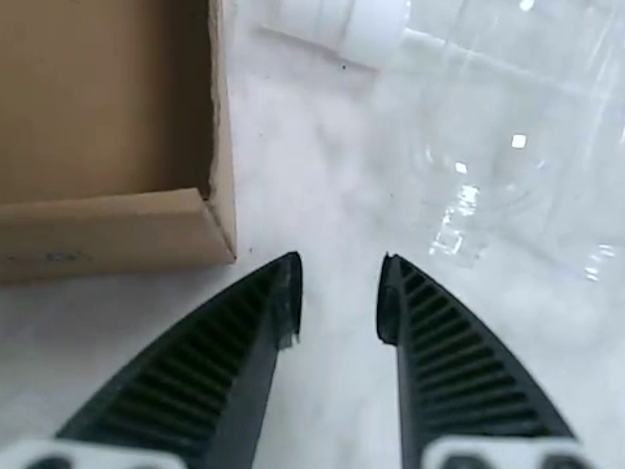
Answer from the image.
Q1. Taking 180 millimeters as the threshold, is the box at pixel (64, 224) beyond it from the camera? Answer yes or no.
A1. no

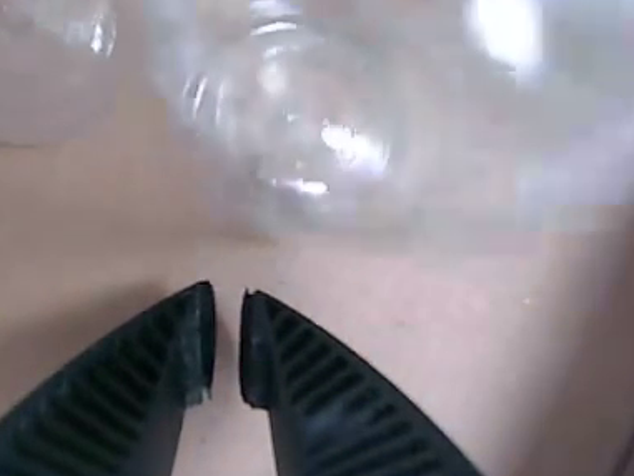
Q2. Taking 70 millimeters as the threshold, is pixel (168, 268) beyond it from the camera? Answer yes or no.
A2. yes

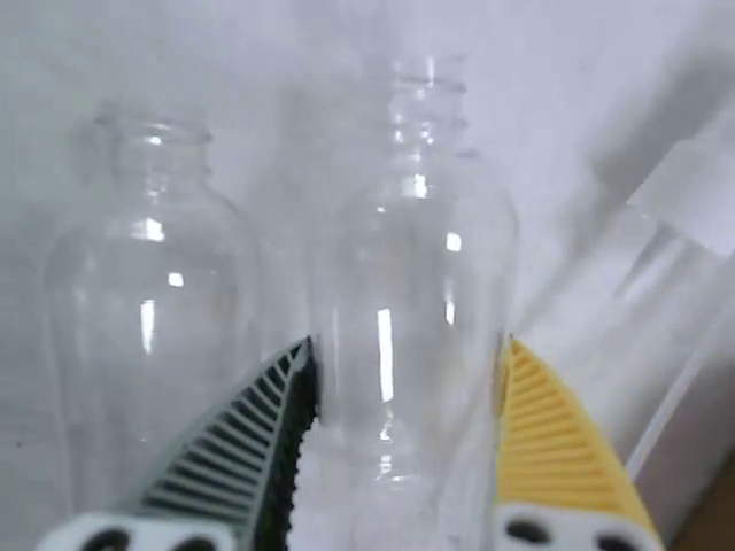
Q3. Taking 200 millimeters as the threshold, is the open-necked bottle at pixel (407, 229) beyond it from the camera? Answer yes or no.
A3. no

